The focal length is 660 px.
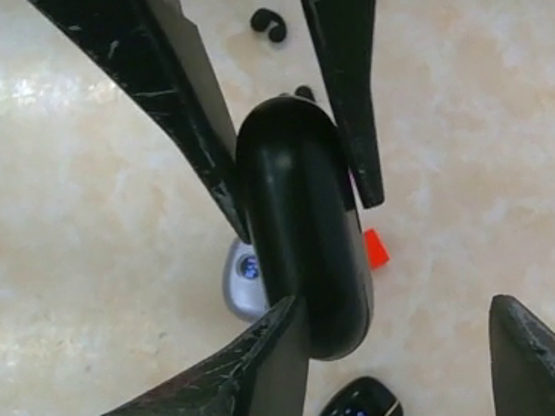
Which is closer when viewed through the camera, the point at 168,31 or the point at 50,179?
the point at 168,31

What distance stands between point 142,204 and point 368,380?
0.605 feet

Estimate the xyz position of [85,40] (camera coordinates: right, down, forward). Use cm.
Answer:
(-3.4, -3.0, 12.9)

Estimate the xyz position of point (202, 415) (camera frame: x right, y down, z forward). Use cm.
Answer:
(-0.9, 2.6, 8.5)

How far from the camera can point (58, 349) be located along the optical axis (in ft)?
1.393

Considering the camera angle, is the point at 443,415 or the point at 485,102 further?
the point at 485,102

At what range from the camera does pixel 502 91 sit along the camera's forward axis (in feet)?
1.616

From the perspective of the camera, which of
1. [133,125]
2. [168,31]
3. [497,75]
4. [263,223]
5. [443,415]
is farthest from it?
[497,75]

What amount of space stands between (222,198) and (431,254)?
0.321m

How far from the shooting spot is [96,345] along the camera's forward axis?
0.427 metres

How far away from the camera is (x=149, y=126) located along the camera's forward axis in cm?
46.2

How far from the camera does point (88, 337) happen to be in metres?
0.428

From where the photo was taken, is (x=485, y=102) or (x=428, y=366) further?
(x=485, y=102)

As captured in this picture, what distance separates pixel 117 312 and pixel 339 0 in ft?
1.110

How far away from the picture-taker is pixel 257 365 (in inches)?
4.06

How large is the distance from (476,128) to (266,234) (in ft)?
1.203

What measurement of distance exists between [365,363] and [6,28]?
320mm

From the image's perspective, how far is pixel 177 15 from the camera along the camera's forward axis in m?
0.153

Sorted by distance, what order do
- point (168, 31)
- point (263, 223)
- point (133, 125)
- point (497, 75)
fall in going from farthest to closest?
point (497, 75), point (133, 125), point (263, 223), point (168, 31)

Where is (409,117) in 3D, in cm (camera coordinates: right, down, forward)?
(9.8, -6.7, 48.0)

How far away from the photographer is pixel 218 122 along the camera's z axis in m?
0.157

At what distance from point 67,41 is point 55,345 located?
0.197 metres

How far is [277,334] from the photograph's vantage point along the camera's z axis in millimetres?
118
